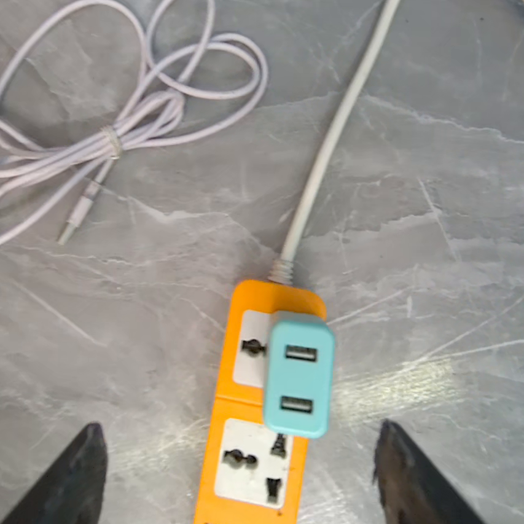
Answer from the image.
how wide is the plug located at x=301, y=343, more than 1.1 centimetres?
yes
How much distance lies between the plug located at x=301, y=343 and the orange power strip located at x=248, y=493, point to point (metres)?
around 0.089 metres
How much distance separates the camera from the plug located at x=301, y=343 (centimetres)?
around 16.4 centimetres
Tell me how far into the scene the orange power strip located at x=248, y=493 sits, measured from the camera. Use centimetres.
around 20.0 centimetres
